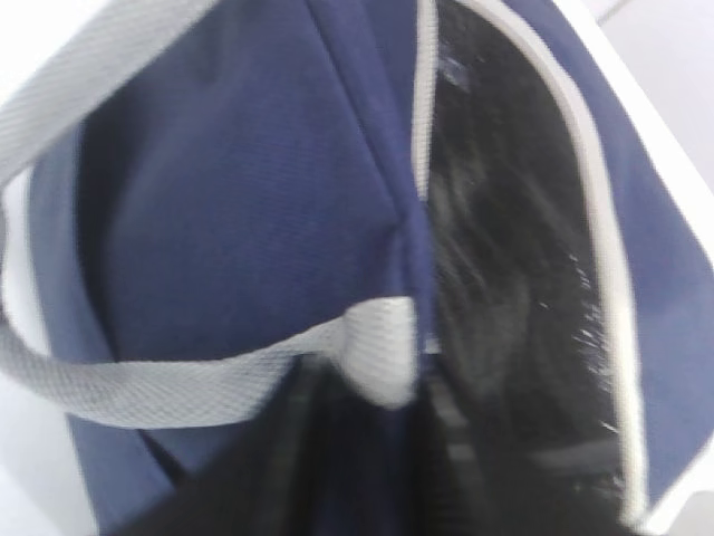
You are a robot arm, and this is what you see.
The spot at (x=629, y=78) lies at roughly 82 cm from the camera.
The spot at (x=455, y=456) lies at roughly 8 cm from the camera.
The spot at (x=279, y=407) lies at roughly 9 cm from the camera.
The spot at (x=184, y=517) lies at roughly 6 cm from the camera.
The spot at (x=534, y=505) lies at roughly 7 cm from the camera.
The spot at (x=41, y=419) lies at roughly 23 cm from the camera.
